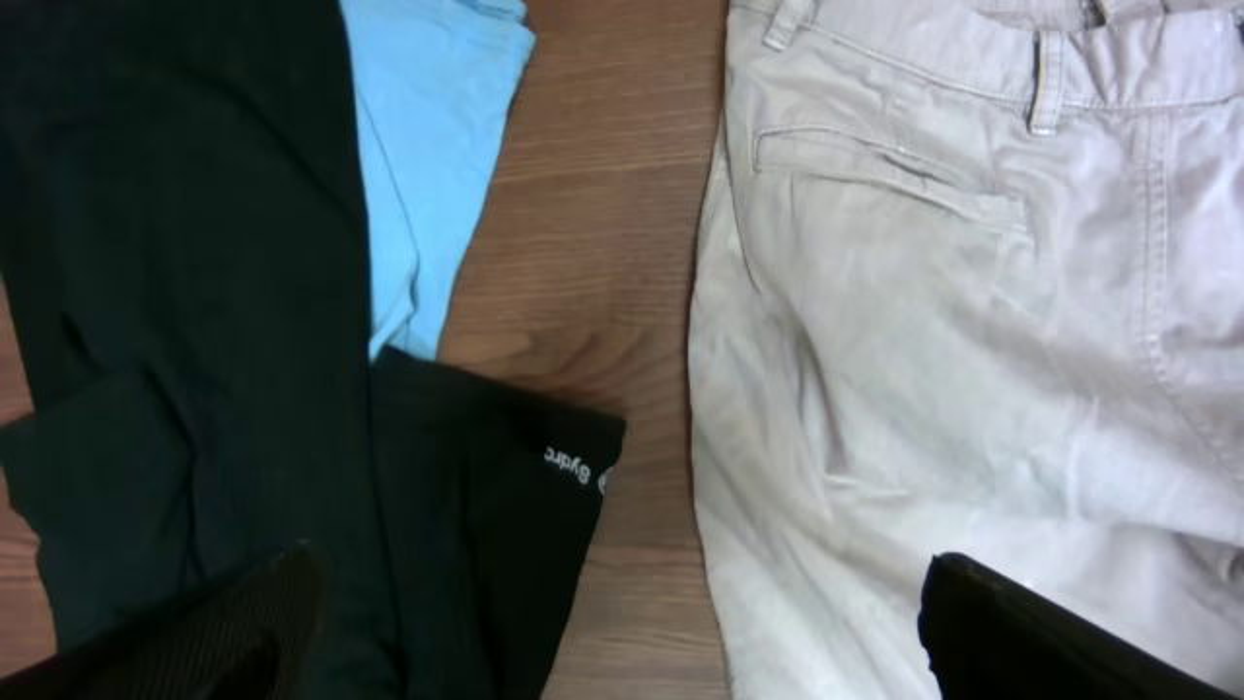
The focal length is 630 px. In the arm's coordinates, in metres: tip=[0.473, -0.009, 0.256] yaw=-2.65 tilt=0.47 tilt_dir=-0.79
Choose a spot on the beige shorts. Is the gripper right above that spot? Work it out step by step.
Beige shorts: at (968, 302)
Where the gripper would land: (688, 411)
Offset right in the image ≈ 0.134 m
Offset up in the image ≈ 0.059 m
Image right, in the arm's axes = (cos(yaw), sin(yaw)) = (cos(-2.65), sin(-2.65)) = (-0.882, -0.472)
Image up, in the arm's axes = (-sin(yaw), cos(yaw)) = (0.472, -0.882)
Move = offset right · image right + offset up · image up = 0.134 · (-0.882, -0.472) + 0.059 · (0.472, -0.882) = (-0.090, -0.115) m
Goal = tip + move = (0.473, -0.009) + (-0.090, -0.115) = (0.383, -0.124) m
Length of the move = √((-0.090)² + (-0.115)²) = 0.146 m
Lined up (within 0.02 m)? 0.146 ≥ 0.02, so no
